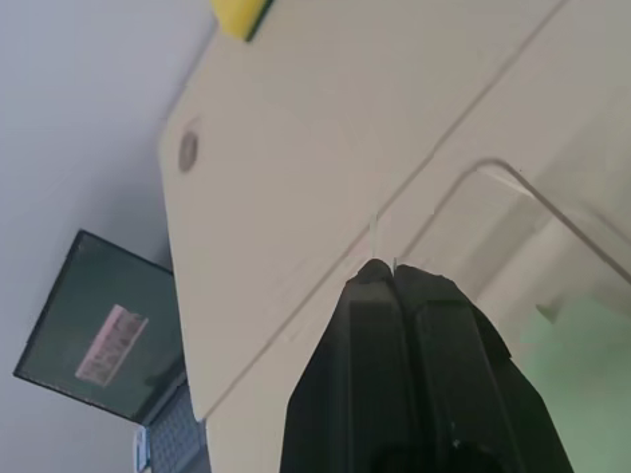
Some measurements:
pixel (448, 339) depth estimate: 67 millimeters
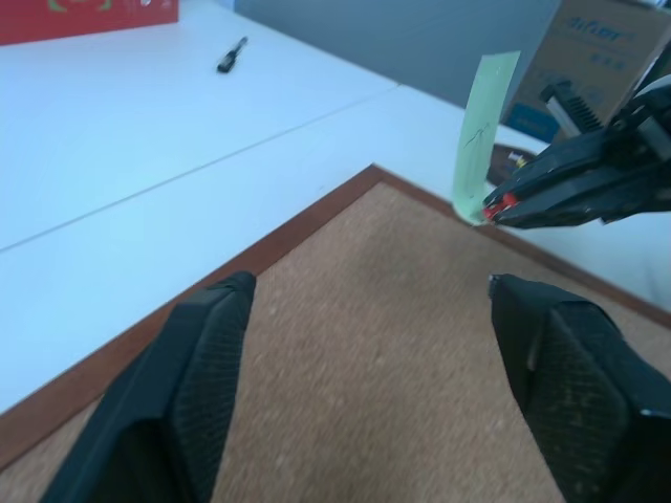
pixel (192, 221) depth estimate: 273 millimeters
